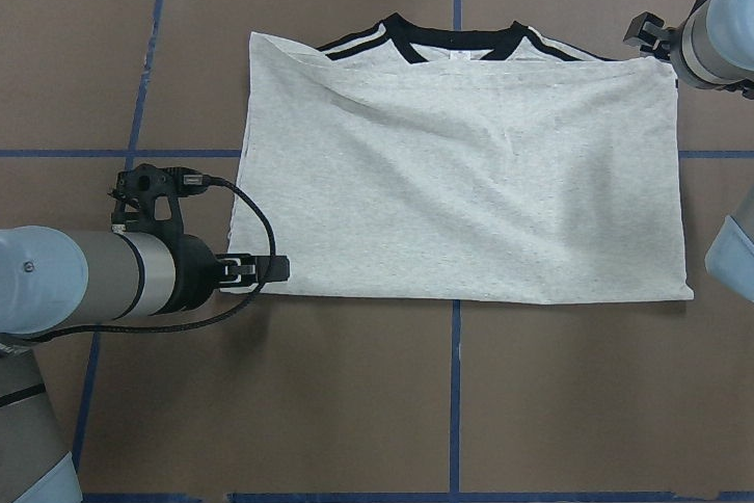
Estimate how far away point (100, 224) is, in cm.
85.9
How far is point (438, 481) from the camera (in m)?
0.763
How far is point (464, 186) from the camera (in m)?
0.881
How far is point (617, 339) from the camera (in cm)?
82.0
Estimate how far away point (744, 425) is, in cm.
78.8
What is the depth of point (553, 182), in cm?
88.2
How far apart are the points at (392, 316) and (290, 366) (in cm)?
12.4
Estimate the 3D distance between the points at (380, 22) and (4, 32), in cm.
48.9
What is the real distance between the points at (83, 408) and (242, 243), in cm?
24.3
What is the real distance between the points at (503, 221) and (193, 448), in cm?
41.8
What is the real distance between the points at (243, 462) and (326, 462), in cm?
8.8
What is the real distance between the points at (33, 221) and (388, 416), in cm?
48.3
